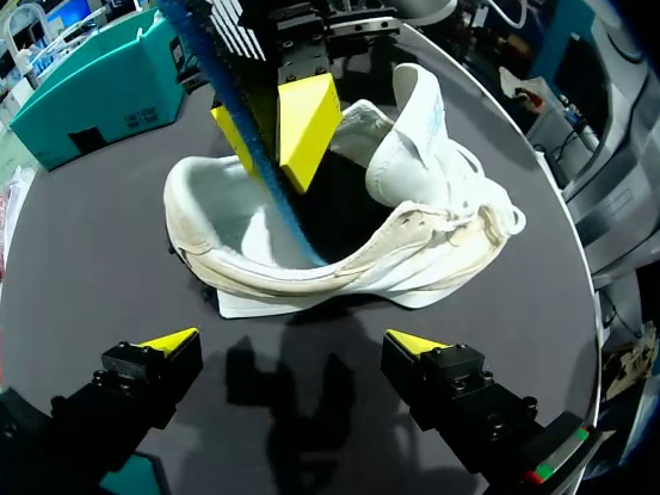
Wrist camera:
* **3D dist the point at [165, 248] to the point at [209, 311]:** 78 millimetres
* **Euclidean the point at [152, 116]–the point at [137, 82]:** 60 millimetres
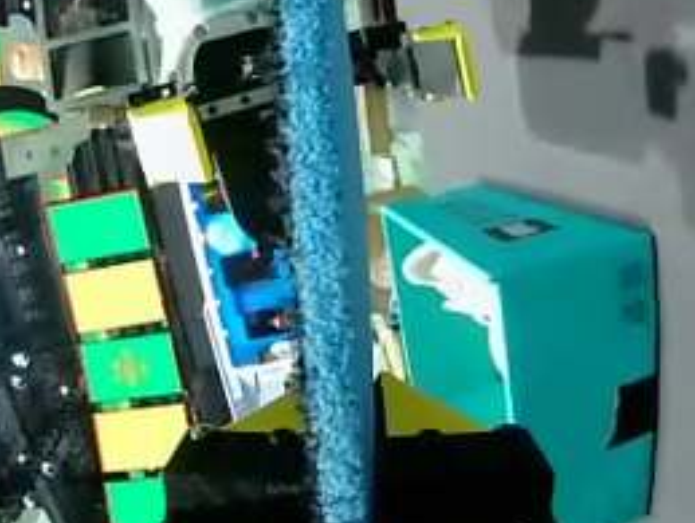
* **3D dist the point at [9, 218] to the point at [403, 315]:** 7409 millimetres
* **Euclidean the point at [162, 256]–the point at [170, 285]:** 430 millimetres
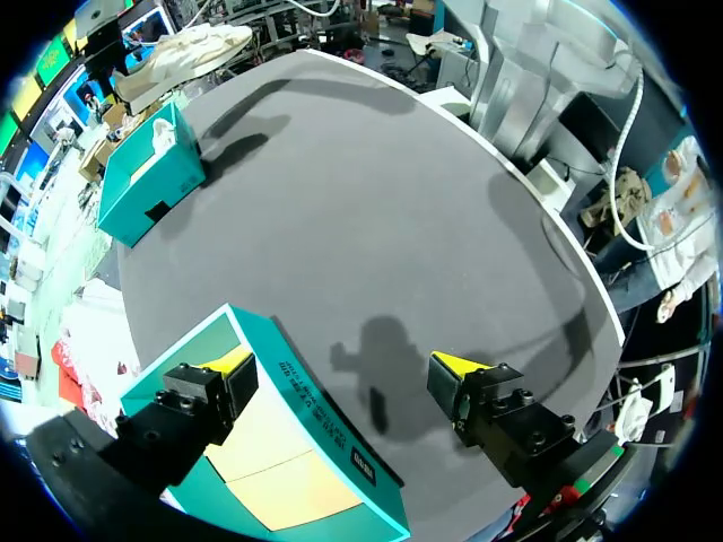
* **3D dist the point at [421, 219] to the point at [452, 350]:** 236 millimetres
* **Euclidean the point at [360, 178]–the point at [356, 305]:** 250 millimetres
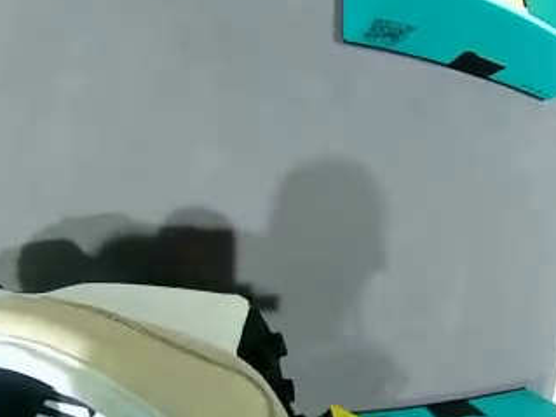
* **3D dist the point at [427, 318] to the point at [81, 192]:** 383 millimetres
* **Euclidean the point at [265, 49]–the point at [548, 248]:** 421 millimetres
